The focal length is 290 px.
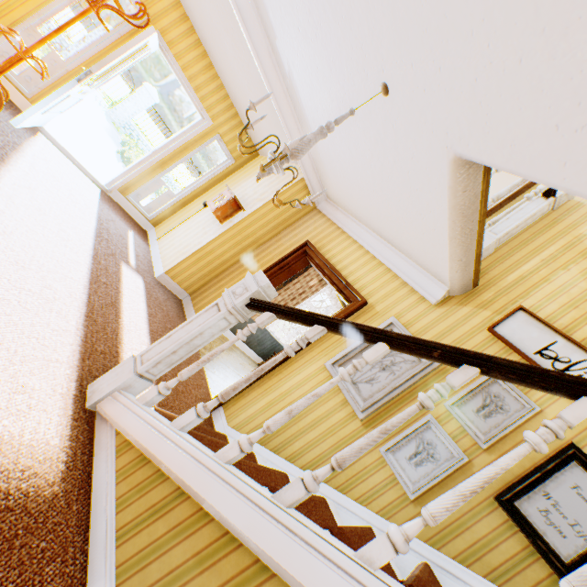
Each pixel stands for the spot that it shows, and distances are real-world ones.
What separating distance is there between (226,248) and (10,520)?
416 centimetres

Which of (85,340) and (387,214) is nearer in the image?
(85,340)

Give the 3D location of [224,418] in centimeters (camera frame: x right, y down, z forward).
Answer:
(-86, 155, 362)

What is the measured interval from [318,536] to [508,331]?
2.73 meters

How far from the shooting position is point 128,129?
14.8m

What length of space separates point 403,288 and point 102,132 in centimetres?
1173

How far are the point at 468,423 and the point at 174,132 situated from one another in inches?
2968

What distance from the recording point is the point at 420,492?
2471 mm

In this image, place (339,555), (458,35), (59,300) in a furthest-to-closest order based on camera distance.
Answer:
1. (59,300)
2. (458,35)
3. (339,555)

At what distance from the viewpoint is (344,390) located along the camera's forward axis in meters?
3.21

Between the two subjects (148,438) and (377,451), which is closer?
(148,438)

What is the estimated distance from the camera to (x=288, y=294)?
6.29 m

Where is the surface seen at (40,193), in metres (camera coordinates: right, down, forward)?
(-2.88, -1.14, 3.35)

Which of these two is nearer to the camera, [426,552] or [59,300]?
[426,552]

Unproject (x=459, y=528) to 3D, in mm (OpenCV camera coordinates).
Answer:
(1283, 1824, 2275)

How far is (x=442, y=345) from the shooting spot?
1437mm

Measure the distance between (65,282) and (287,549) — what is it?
2.91 metres

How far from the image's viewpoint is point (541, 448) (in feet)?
3.65

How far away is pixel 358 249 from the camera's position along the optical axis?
4383 mm

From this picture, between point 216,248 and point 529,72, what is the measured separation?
4.39 metres

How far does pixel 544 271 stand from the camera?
3143 mm

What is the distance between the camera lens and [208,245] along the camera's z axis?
4.94 meters

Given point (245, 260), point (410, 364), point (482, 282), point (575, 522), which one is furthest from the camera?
point (245, 260)
